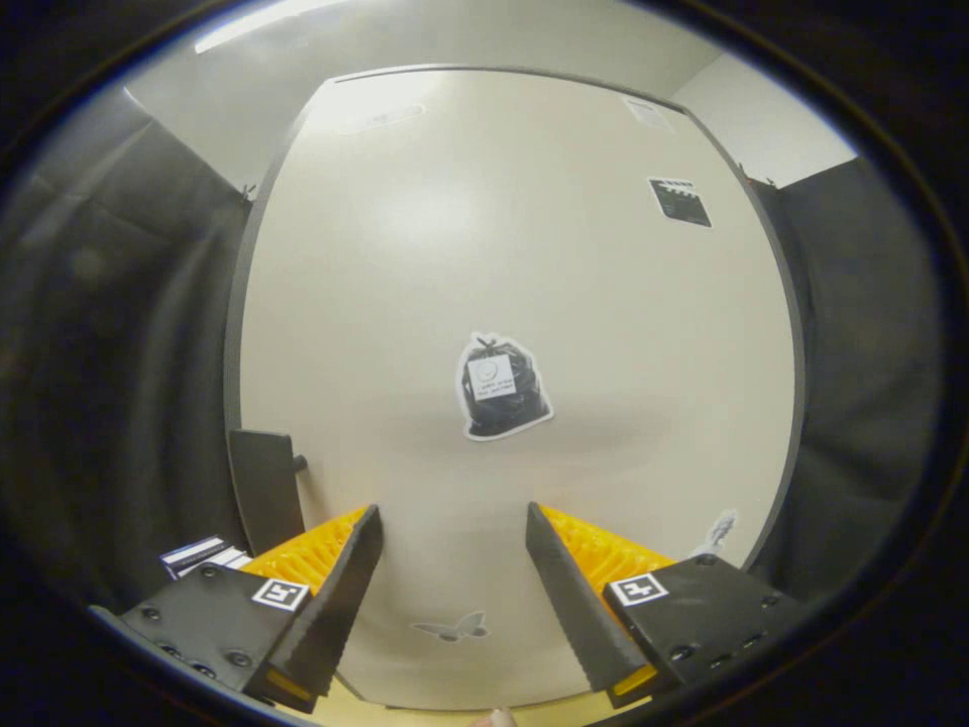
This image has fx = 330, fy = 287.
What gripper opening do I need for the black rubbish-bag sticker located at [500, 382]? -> 1.6 inches
